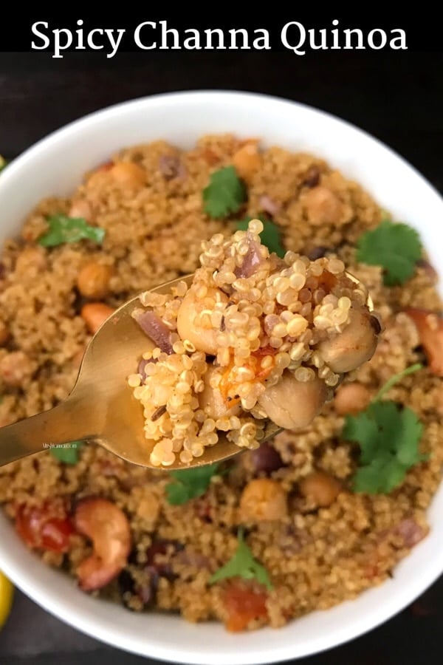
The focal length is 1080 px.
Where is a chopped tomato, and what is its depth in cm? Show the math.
Location: (43, 528)
Edges: (15, 515), (69, 541)
Apparent size = √((69 − 15)² + (541 − 515)²) = 60 px
Real size ≈ 1.5 cm
Depth = focal length × real size ÷ apparent size = 1080 × 1.5 ÷ 60 = 27.0 cm
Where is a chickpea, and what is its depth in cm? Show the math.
Location: (190, 325)
Edges: (194, 290), (200, 350)
Apparent size = √((200 − 194)² + (350 − 290)²) = 60 px
Real size ≈ 1.2 cm
Depth = focal length × real size ÷ apparent size = 1080 × 1.2 ÷ 60 = 21.6 cm
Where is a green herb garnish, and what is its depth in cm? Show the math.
Location: (385, 440)
Edges: (375, 493), (397, 374)
Apparent size = √((397 − 375)² + (493 − 374)²) = 121 px
Real size ≈ 3.1 cm
Depth = focal length × real size ÷ apparent size = 1080 × 3.1 ÷ 121 = 27.7 cm
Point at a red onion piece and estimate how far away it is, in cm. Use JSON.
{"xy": [249, 259], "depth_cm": 21.9}
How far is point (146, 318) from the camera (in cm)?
23.9
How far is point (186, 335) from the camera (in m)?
0.222
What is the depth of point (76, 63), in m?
0.335
